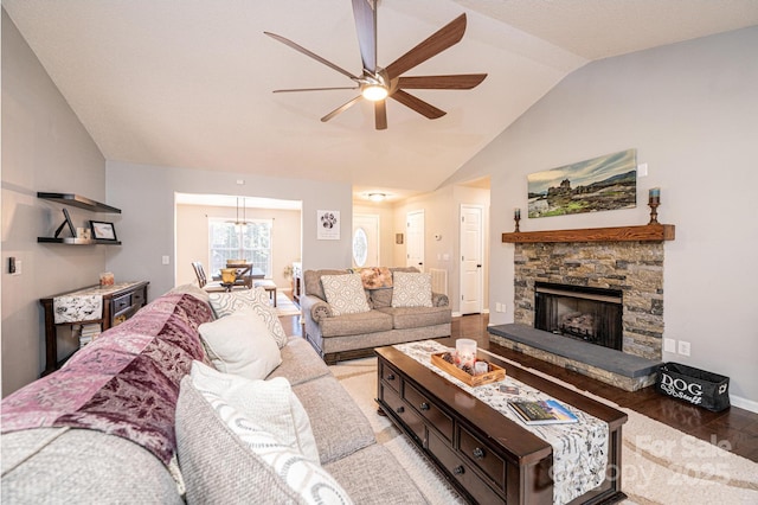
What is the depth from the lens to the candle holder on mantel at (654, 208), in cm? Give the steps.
Edge pixels: (653, 187), (653, 224)
Physical span across the view ≈ 35.1 cm
Span in the image = 224 - 187 = 37 px
Focal length ≈ 310 px
Depth = focal length * physical span / span in the image = 310 * 35.1 / 37 = 294.1 cm
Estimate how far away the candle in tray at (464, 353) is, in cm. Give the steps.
Edge pixels: (466, 338), (466, 368)
Physical span across the view ≈ 19.8 cm
Span in the image = 368 - 338 = 30 px
Depth = focal length * physical span / span in the image = 310 * 19.8 / 30 = 204.6 cm
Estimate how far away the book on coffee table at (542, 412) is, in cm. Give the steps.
Edge pixels: (507, 403), (577, 421)
Physical span across the view ≈ 34.6 cm
Span in the image = sqrt((577 - 507)^2 + (421 - 403)^2) = 72 px
Depth = focal length * physical span / span in the image = 310 * 34.6 / 72 = 149.0 cm
